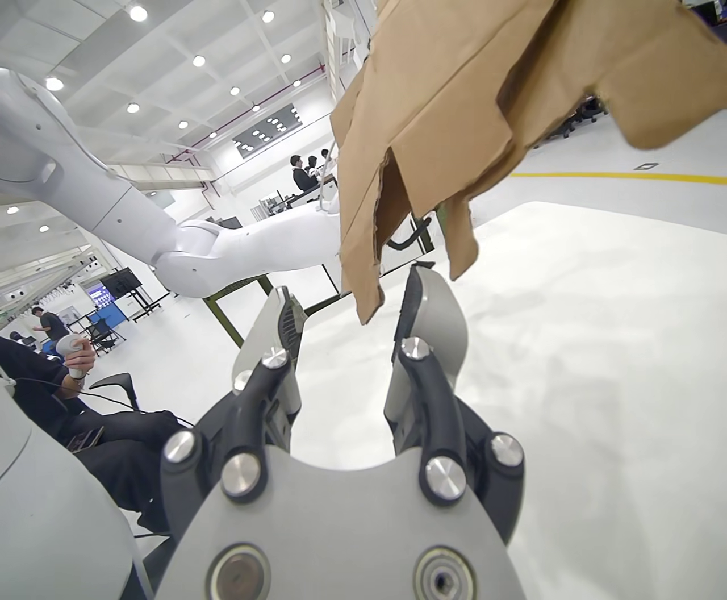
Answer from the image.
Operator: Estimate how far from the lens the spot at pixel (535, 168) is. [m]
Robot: Approximately 2.910m.
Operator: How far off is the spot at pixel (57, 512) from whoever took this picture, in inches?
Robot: Approximately 9.0in.
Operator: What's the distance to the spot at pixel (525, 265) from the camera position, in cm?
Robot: I'd say 40.6cm.
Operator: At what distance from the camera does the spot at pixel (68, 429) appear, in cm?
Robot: It's about 76.6cm away.
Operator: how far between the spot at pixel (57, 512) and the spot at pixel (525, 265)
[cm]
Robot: I get 62.2cm.
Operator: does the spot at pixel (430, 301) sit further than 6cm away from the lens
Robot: Yes
